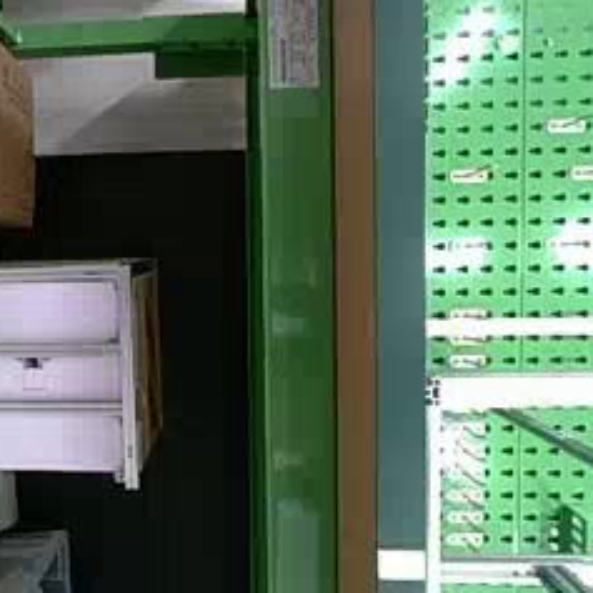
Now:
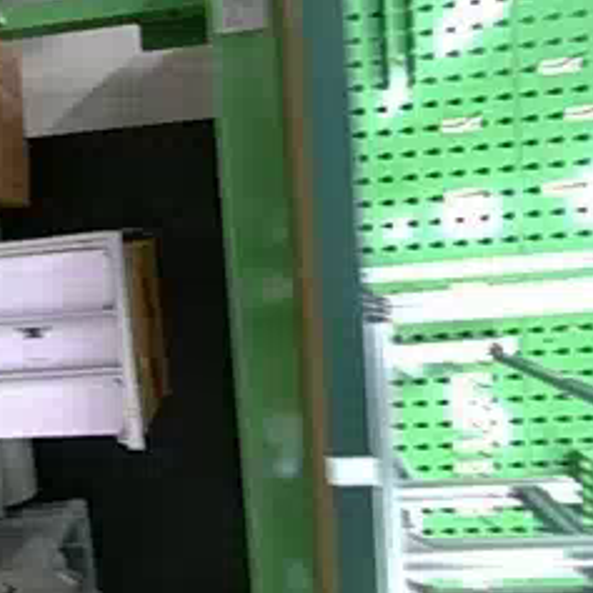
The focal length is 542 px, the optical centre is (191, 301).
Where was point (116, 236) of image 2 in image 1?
[125, 269]
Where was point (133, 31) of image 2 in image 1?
[149, 59]
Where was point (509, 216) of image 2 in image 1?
[510, 268]
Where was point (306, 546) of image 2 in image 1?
out of view
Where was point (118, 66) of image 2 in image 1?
[130, 91]
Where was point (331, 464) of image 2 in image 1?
[380, 557]
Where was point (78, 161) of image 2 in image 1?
[84, 184]
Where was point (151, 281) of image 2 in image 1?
[153, 313]
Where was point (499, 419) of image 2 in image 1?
[491, 469]
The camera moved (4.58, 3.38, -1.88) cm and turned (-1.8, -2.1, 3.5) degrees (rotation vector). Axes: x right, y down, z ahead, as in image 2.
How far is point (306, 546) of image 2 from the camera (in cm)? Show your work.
Same point in image 1: out of view, so can't triangulate
Estimated depth: about 48.4 cm
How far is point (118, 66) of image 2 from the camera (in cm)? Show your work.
Same point in image 1: (130, 91)
Lens distortion: small
Corrected for the turn = (130, 91) rotated by (1.8, 2.1, -3.5) degrees = (136, 76)
Parallax in x = 136 - 118 = 18 px
Pixels from centre = 136 - 191 = -55 px
Depth = (focal length * move right - pixels from centre * move ahead) / parallax = (542 * 4.58 - (-55) * (-1.88)) / 18 = (2482.36 - 103.4) / 18 = 2378.96 / 18 = 132.2 cm
